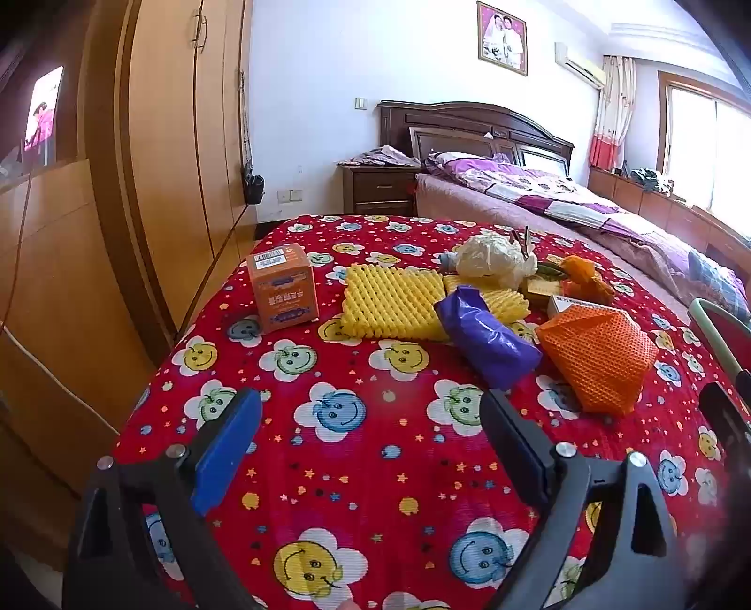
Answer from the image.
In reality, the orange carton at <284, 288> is 1.7 inches wide.
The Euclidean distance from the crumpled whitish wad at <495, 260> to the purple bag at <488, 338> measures 3.5 inches.
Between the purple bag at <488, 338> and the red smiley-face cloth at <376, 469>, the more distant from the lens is the purple bag.
